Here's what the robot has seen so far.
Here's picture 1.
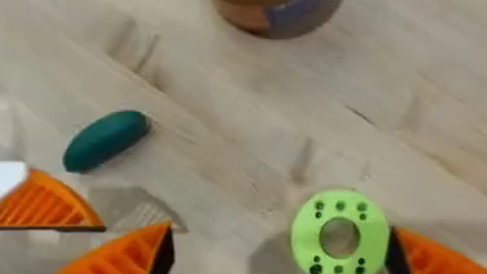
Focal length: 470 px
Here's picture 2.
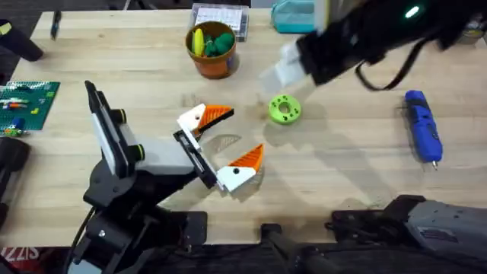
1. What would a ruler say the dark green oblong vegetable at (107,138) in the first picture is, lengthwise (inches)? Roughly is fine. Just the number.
3
